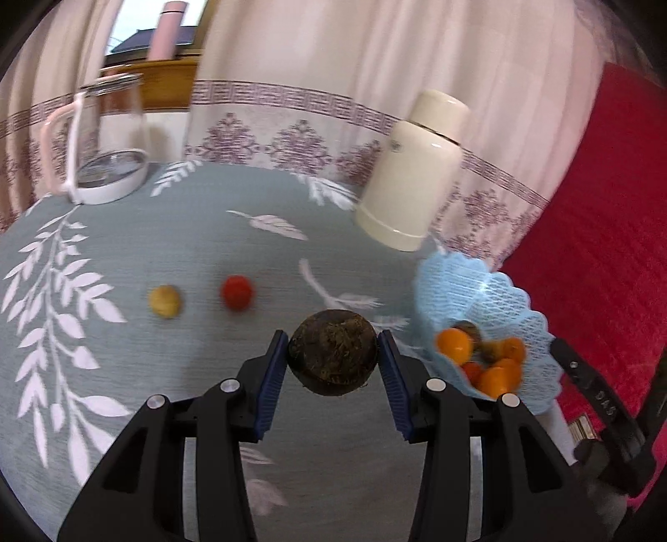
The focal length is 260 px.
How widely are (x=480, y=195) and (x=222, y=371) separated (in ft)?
2.618

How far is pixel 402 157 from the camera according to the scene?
31.7 cm

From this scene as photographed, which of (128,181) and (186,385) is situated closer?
(186,385)

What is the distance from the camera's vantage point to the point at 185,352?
0.165 metres

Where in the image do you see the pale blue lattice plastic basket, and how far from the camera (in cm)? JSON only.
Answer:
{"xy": [517, 309], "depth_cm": 27.8}

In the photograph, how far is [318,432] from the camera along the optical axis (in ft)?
0.492

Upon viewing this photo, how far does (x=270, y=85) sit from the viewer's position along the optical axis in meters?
0.399

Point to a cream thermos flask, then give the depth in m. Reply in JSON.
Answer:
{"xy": [413, 175], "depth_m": 0.323}

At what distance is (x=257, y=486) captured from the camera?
109mm

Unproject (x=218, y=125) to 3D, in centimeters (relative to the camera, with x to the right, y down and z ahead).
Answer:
(-22.3, -29.3, 41.1)

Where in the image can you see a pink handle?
(47,148)

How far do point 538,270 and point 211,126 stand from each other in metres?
1.202

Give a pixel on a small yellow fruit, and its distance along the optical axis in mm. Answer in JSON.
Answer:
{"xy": [166, 301], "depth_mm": 172}

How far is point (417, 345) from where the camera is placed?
0.240m

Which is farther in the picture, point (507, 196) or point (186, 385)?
point (507, 196)

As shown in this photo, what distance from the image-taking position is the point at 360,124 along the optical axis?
0.509 m

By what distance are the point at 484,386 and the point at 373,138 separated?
550 millimetres

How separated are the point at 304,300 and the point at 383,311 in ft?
0.276

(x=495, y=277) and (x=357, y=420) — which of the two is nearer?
(x=357, y=420)

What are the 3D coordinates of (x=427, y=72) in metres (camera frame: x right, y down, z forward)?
(0.221, -0.460, 0.424)

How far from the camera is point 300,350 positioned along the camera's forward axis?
0.354 ft

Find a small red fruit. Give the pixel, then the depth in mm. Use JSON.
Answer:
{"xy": [236, 292], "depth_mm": 201}
